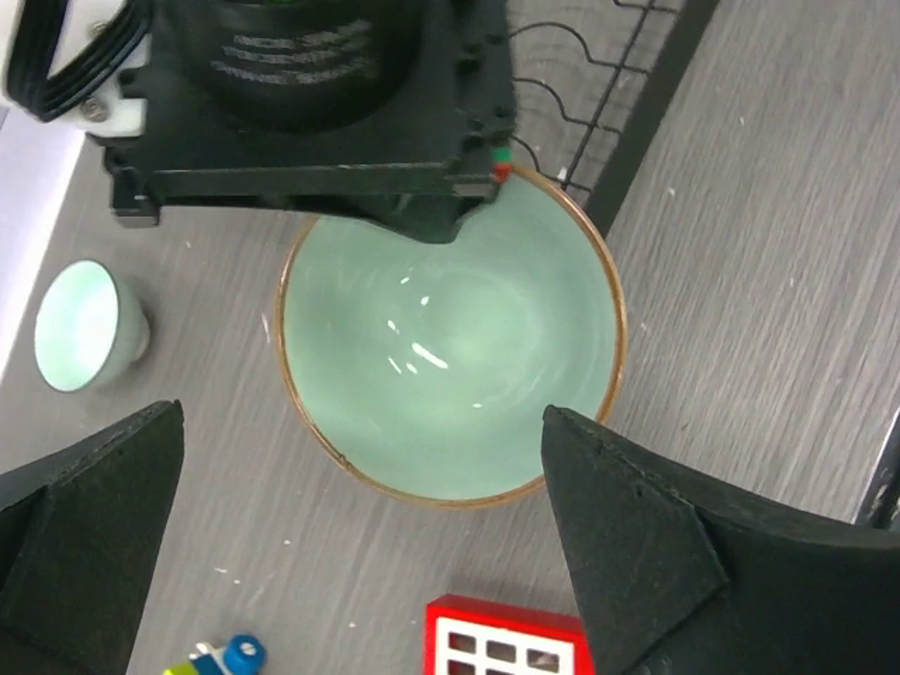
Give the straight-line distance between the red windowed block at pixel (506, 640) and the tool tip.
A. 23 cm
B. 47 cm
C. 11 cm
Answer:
A
